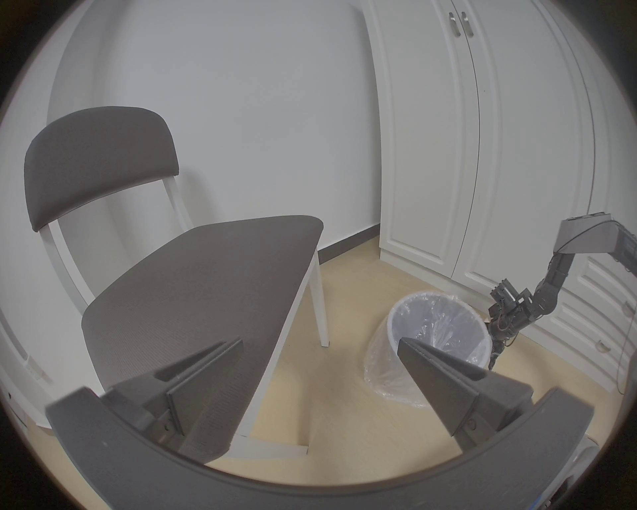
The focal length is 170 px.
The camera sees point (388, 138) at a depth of 0.607 m.
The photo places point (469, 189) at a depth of 0.439 m.
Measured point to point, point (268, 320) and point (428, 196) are 0.702 m apart.
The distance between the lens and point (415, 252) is 0.724 m.
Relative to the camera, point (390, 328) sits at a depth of 0.318 m.
